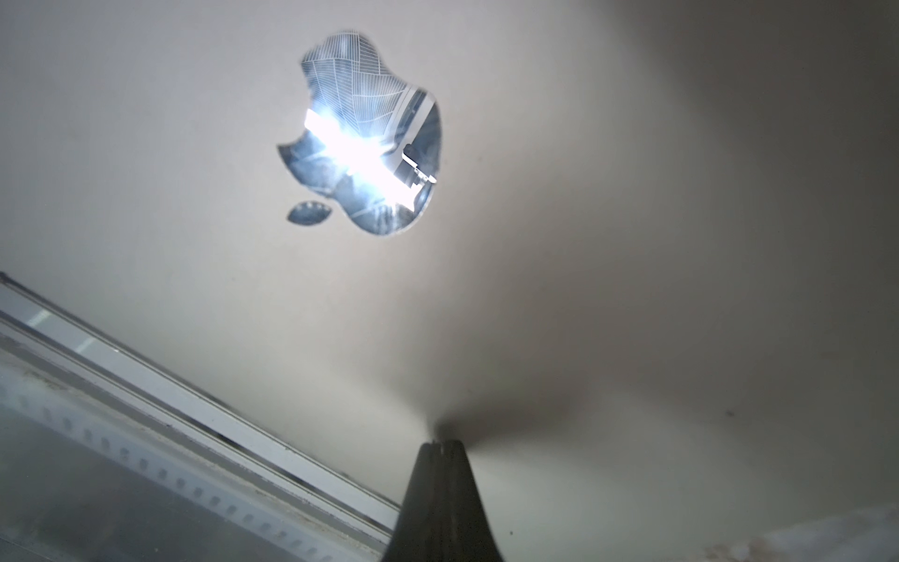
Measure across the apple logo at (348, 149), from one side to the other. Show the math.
Actual span ≈ 2.8 cm
Edges: (312, 191), (407, 83)
Span in the image = √((407 - 312)² + (191 - 83)²) = 144 px
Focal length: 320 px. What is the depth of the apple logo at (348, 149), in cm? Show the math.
Distance from the camera = focal length × actual span / span in the image = 320 × 2.8 / 144 = 6.2 cm
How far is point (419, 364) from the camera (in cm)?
8.5
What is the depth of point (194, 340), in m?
0.098
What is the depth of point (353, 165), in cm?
6.3
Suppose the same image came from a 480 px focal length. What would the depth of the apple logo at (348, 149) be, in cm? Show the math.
Distance from the camera = focal length × actual span / span in the image = 480 × 2.8 / 144 = 9.3 cm
